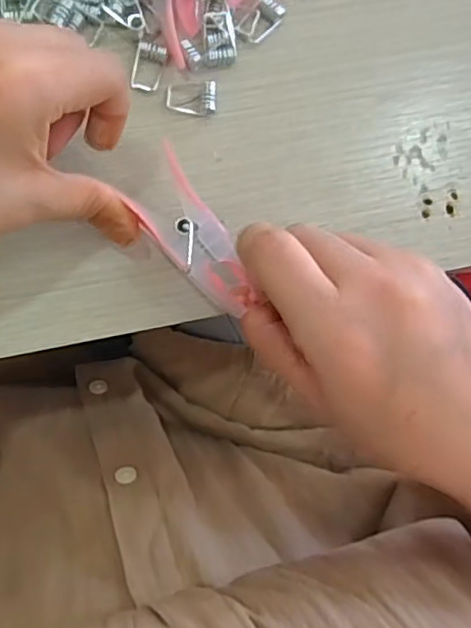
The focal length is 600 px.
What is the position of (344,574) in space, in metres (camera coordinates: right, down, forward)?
(0.038, 0.097, 0.241)

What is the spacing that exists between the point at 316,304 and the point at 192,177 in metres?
0.100

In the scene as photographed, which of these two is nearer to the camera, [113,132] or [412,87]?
[113,132]

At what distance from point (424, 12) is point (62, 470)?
0.296m

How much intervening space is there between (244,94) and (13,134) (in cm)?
12.9

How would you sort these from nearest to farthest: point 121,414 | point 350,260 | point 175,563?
point 350,260 < point 175,563 < point 121,414

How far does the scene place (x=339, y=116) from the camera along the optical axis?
28.8cm

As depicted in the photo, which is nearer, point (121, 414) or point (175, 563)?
point (175, 563)

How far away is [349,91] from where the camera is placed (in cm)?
29.1

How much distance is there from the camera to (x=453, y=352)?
213 mm

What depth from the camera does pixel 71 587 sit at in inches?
10.78

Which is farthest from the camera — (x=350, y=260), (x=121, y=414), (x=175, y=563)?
(x=121, y=414)

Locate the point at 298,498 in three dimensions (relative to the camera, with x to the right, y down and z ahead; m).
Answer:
(0.031, 0.099, 0.341)

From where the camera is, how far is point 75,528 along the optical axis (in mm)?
300

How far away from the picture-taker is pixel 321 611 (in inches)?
8.47

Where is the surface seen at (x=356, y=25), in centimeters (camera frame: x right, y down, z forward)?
(5.6, -14.0, 29.4)

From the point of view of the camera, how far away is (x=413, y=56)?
0.302m

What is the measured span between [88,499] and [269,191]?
177 millimetres

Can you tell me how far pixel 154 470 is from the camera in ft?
1.018

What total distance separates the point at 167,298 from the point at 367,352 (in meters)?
0.099

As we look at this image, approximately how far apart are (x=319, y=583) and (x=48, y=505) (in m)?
0.151

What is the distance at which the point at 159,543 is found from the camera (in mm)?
282

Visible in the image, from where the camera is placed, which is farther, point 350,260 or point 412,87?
point 412,87
